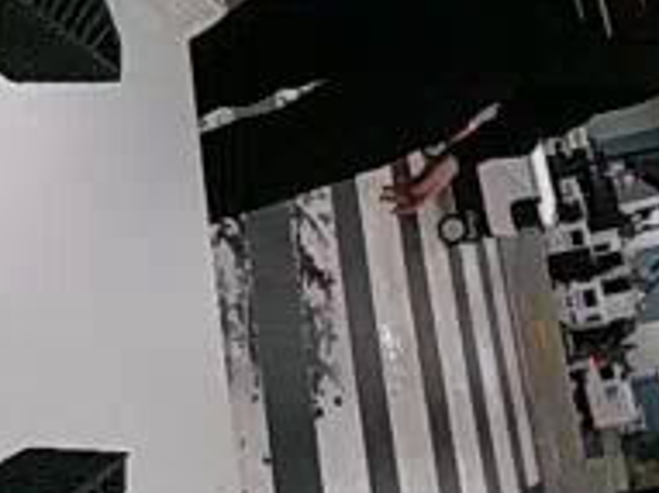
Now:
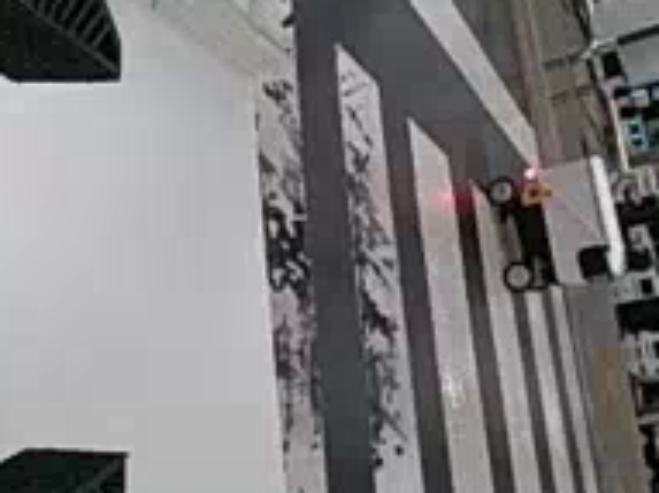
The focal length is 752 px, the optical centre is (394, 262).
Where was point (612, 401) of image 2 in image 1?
[544, 349]
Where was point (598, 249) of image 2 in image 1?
[530, 201]
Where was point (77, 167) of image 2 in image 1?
[20, 122]
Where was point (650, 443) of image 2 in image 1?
[580, 388]
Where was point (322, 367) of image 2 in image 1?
[260, 321]
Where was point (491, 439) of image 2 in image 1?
[428, 388]
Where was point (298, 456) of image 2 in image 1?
[239, 407]
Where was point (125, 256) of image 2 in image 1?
[72, 211]
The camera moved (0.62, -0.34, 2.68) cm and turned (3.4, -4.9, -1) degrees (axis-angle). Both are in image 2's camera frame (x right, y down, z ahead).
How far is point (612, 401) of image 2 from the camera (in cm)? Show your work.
Same point in image 1: (544, 349)
Lens distortion: small
Without the rotation = (544, 349) rotated by (-3.4, 4.9, 1) degrees = (612, 400)
Shift in y = 400 − 401 = -1 px, too small to triangulate
Depth ≈ 711.0 cm
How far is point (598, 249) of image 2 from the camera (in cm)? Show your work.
Same point in image 1: (530, 201)
Lens distortion: small
Without the rotation = (530, 201) rotated by (-3.4, 4.9, 1) degrees = (598, 248)
Shift in y = 248 − 249 = -1 px, too small to triangulate
Depth ≈ 445.2 cm
